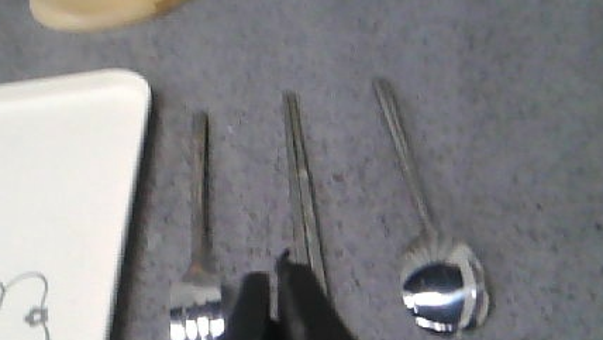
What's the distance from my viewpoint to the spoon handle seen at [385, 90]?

41.5 centimeters

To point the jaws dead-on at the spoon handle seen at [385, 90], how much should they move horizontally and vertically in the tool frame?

6.6 centimeters to the right and 5.3 centimeters down

